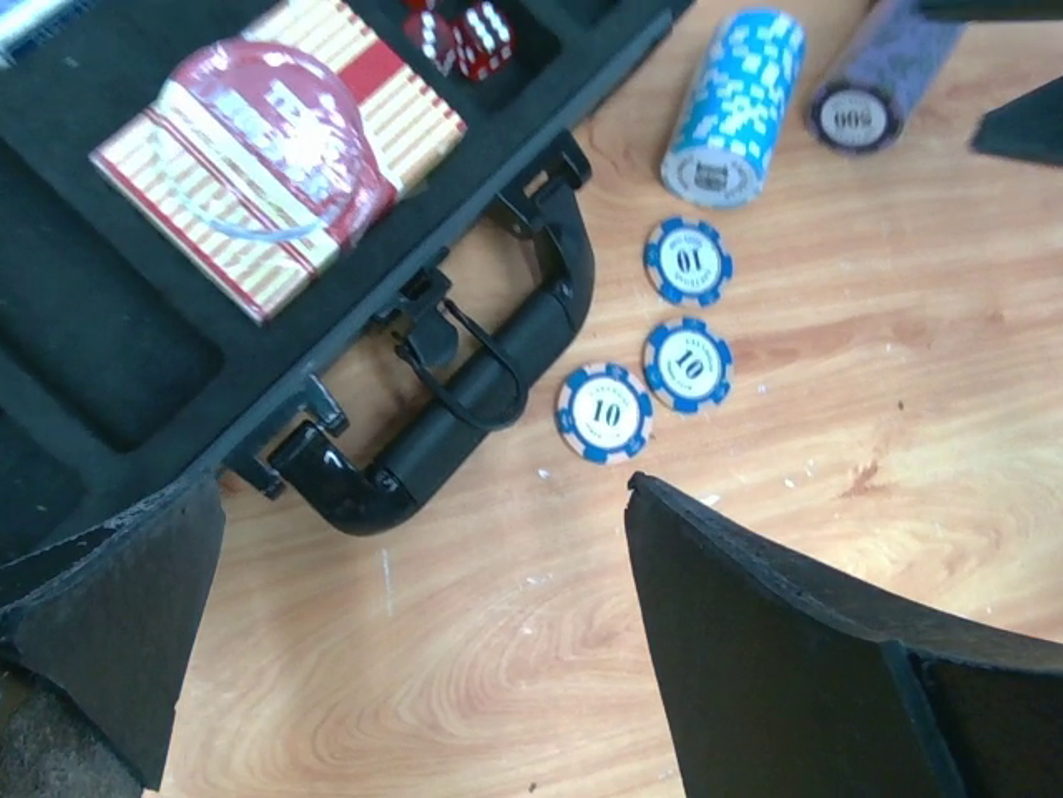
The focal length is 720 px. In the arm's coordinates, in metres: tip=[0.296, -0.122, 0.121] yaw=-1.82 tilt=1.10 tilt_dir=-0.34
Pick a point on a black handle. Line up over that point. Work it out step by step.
Black handle: pixel (366, 499)
Spot straight below the gripper: (376, 510)
Gap right in the picture: about -0.004 m
Gap up in the picture: about 0.003 m
Picture right, in the arm's axes = (cos(yaw), sin(yaw)) = (cos(-1.82), sin(-1.82)) = (-0.247, -0.969)
Picture up, in the arm's axes = (-sin(yaw), cos(yaw)) = (0.969, -0.247)
Move = gap right * picture right + gap up * picture up = -0.004 * (-0.247, -0.969) + 0.003 * (0.969, -0.247) = (0.004, 0.003) m
Goal = tip + move = (0.296, -0.122) + (0.004, 0.003) = (0.300, -0.119) m
Length of the move = sqrt(0.004^2 + 0.003^2) = 0.005 m
Lined up before the move (within 0.02 m)? 0.005 < 0.02, so yes
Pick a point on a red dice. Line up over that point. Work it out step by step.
Red dice: pixel (477, 32)
Spot straight below the gripper: (376, 510)
Gap right in the picture: about 0.027 m
Gap up in the picture: about 0.160 m
Picture right, in the arm's axes = (cos(yaw), sin(yaw)) = (cos(-1.82), sin(-1.82)) = (-0.247, -0.969)
Picture up, in the arm's axes = (-sin(yaw), cos(yaw)) = (0.969, -0.247)
Move = gap right * picture right + gap up * picture up = 0.027 * (-0.247, -0.969) + 0.160 * (0.969, -0.247) = (0.148, -0.066) m
Goal = tip + move = (0.296, -0.122) + (0.148, -0.066) = (0.444, -0.188) m
Length of the move = sqrt(0.148^2 + (-0.066)^2) = 0.162 m
Lined up before the move (within 0.02 m)? 0.162 >= 0.02, so no
